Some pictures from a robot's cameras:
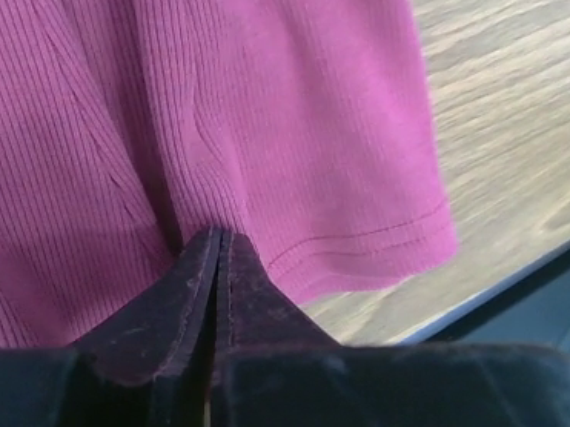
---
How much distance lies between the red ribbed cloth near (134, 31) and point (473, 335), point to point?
21.0 cm

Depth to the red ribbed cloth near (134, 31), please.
13.0 cm

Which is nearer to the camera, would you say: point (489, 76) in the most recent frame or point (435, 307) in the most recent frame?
Point (489, 76) in the most recent frame

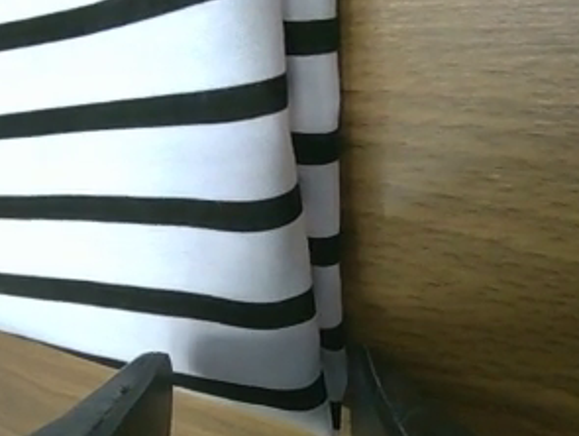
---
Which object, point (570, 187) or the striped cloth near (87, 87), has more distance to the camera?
The striped cloth near (87, 87)

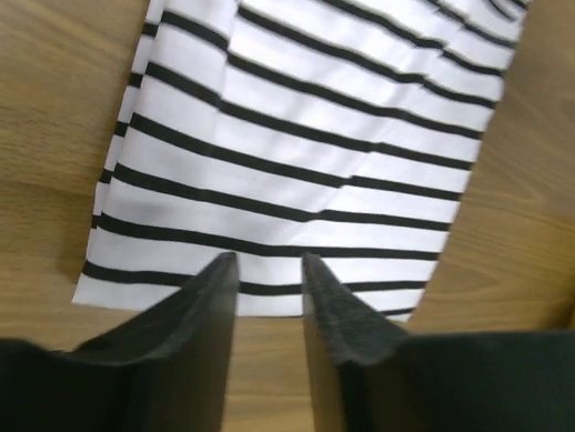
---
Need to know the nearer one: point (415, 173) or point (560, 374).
Point (560, 374)

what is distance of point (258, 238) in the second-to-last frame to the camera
13.3 cm

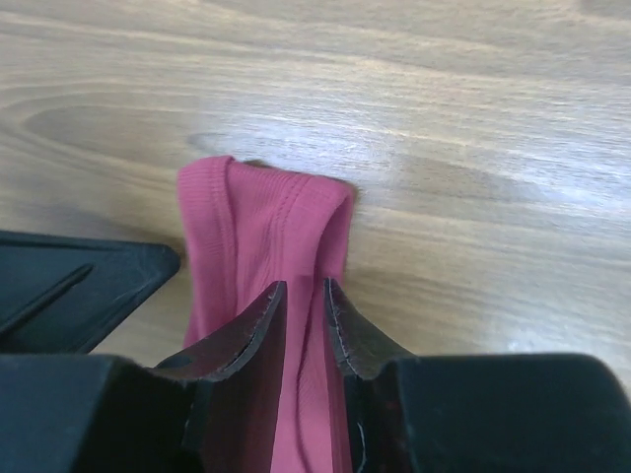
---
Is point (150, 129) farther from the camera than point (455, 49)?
Yes

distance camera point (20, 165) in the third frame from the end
16.9 cm

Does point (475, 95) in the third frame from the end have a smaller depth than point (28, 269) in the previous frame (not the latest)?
Yes

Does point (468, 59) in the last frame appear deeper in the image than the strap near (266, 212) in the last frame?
No

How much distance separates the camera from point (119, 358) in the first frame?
7.2 cm

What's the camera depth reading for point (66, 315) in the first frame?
14.7 cm

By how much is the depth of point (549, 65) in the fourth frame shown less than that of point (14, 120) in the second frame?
3.2 cm

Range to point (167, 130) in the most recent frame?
17.7 cm

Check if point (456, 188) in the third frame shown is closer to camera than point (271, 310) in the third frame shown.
No

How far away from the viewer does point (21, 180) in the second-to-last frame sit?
15.0 cm

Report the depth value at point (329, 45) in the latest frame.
15.3 cm

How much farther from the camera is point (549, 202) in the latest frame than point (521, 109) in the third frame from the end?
2.7 cm

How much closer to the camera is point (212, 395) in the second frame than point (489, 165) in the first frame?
7.6 cm

